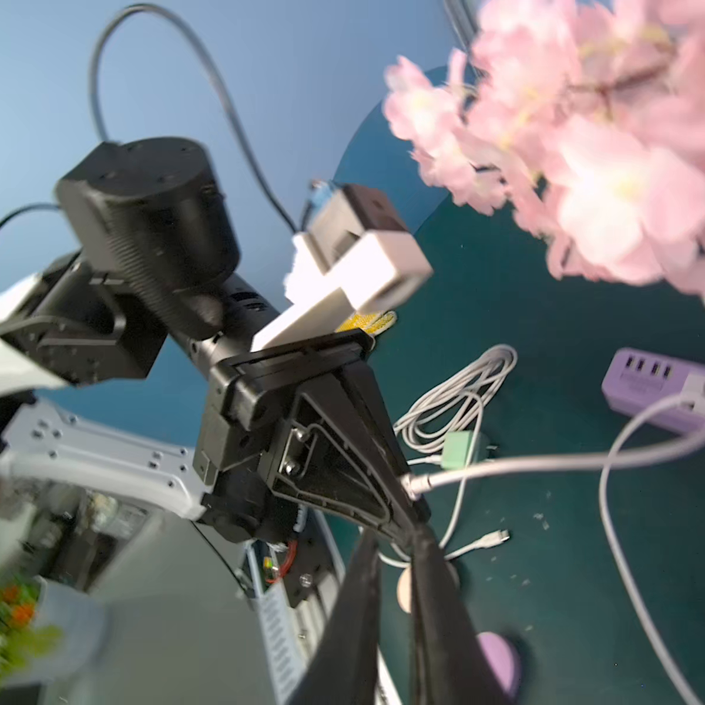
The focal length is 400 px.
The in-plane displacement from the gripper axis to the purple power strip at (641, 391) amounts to 22 cm right and 12 cm down.
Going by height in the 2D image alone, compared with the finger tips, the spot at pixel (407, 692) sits lower.
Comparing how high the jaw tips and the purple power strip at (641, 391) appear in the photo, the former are lower.
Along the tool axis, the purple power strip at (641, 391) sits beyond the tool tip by 24 cm.
